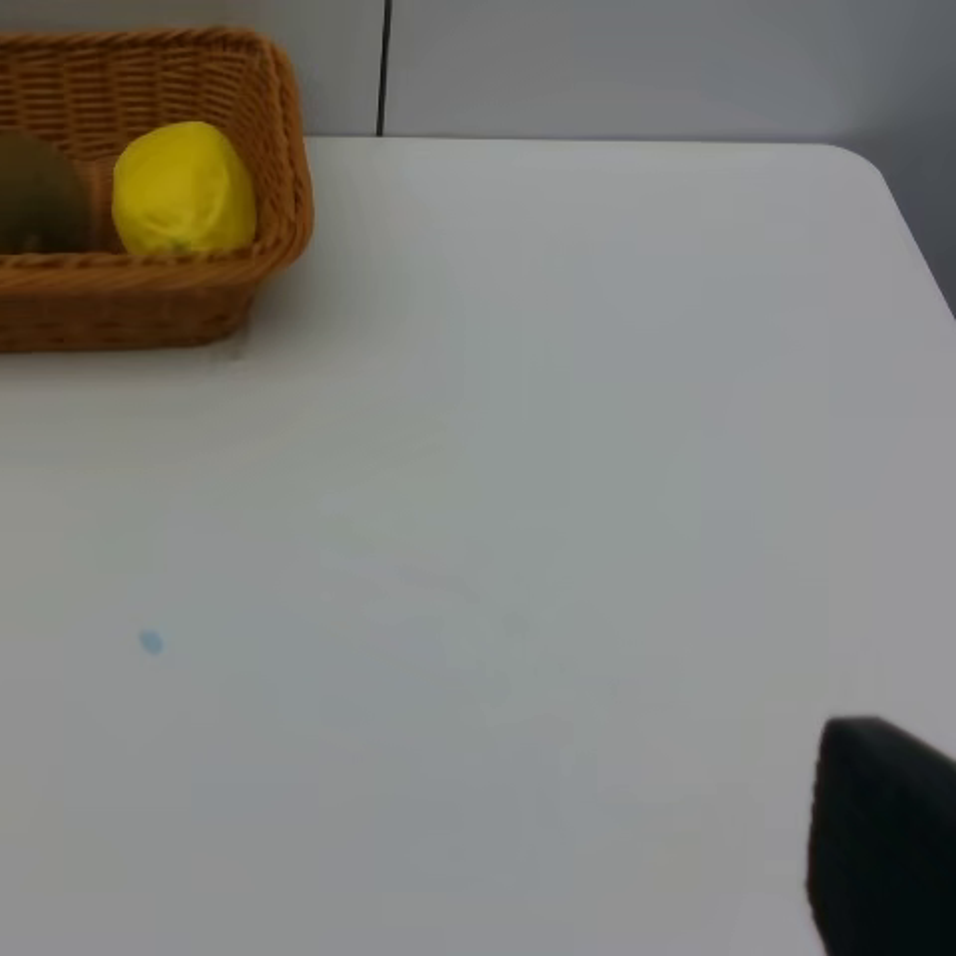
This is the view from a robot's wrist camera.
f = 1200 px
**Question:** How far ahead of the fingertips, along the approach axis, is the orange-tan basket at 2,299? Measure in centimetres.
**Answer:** 34 centimetres

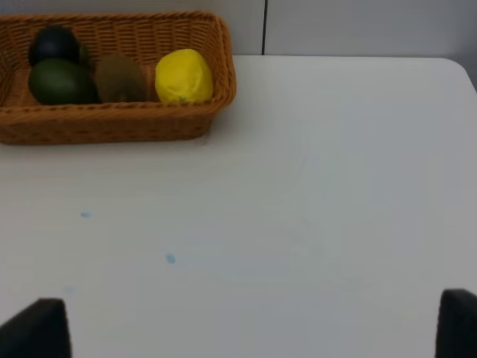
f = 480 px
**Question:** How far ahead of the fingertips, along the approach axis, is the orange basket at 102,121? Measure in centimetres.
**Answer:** 34 centimetres

